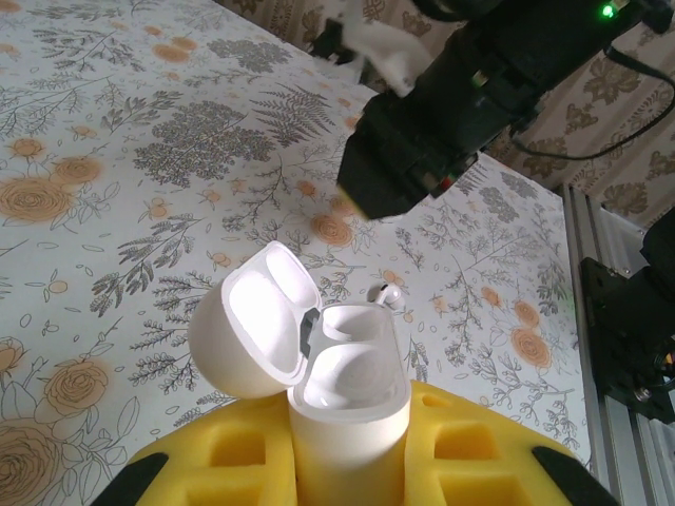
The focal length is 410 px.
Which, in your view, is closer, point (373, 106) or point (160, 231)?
point (373, 106)

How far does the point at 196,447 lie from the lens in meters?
0.063

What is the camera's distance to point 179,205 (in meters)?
0.320

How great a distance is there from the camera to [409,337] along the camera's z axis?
1.030 ft

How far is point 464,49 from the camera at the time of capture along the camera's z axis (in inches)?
8.18

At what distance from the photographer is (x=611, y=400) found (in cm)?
35.1

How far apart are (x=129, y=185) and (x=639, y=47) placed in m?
0.641

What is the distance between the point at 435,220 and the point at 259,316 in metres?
0.387

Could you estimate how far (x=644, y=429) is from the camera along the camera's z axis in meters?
0.342

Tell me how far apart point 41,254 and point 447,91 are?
10.17 inches

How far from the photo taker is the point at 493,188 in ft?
1.803

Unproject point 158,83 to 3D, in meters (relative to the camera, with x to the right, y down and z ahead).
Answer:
(-0.190, -0.177, 0.426)

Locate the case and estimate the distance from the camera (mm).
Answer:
(349, 390), 75 mm

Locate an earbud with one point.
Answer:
[387,298]

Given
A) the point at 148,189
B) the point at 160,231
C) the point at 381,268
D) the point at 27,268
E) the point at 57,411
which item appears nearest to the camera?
the point at 57,411

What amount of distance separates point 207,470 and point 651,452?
15.74 inches

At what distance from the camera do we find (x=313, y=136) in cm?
46.8

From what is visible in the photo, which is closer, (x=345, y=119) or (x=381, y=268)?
(x=381, y=268)

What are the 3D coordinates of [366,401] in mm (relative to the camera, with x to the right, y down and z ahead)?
(4, 25, 71)
